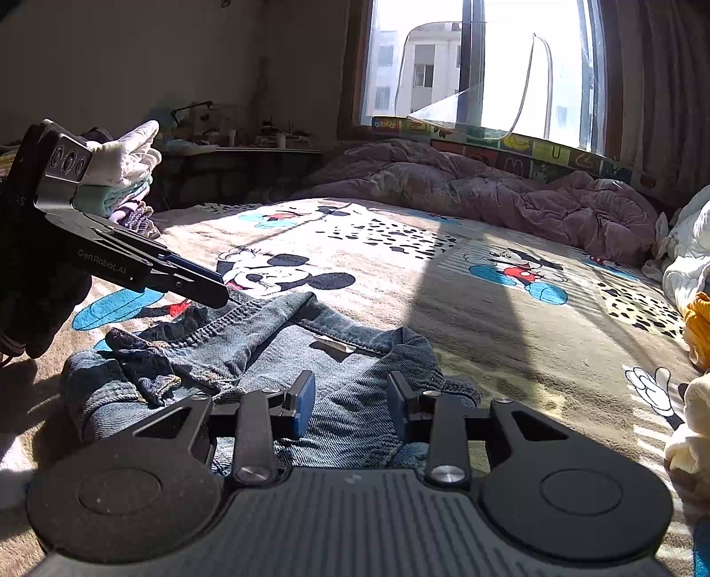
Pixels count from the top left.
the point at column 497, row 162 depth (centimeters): 137.4
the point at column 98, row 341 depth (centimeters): 24.0
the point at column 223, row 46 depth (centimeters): 155.4
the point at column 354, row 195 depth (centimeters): 133.9
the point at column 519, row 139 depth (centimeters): 126.6
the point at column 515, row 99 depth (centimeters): 121.6
